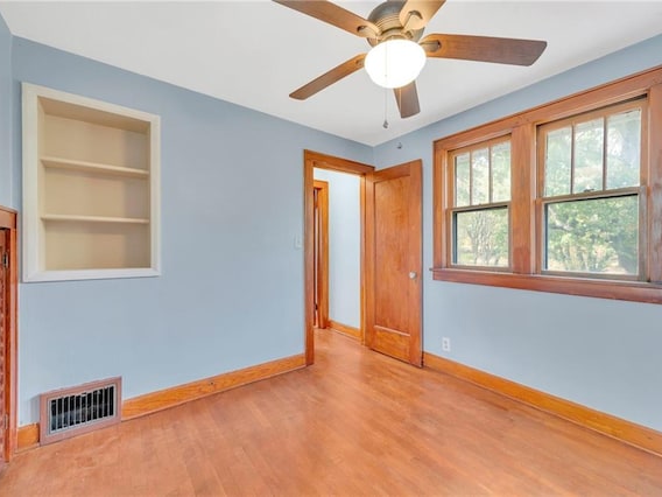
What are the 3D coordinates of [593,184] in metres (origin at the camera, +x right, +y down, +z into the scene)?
(1.81, -0.44, 2.04)

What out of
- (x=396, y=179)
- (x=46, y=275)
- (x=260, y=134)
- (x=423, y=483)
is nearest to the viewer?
(x=423, y=483)

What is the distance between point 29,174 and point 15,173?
0.06 metres

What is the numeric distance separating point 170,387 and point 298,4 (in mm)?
2573

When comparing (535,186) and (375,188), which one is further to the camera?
(375,188)

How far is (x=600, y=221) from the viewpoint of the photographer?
6.66 ft

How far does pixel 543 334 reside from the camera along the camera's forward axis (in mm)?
2241

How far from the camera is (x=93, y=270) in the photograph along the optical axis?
7.33ft

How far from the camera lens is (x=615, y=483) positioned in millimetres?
1528

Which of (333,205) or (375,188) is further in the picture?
(333,205)

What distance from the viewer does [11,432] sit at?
1.86m

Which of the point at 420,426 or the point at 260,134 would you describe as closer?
the point at 420,426

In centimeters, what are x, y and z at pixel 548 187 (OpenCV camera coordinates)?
(166, -47, 228)

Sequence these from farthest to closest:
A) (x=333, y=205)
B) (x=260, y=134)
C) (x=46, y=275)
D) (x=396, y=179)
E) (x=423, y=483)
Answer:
(x=333, y=205) > (x=396, y=179) > (x=260, y=134) > (x=46, y=275) > (x=423, y=483)

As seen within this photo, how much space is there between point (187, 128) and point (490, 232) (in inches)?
106

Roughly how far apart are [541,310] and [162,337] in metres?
2.86

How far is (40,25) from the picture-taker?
6.01ft

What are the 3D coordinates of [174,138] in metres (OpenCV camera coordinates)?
(-1.20, -0.85, 2.45)

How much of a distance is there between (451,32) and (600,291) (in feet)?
6.14

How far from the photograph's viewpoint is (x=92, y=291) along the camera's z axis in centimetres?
215

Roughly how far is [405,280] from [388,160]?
140cm

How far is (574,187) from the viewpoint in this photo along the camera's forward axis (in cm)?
214

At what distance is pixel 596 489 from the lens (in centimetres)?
149
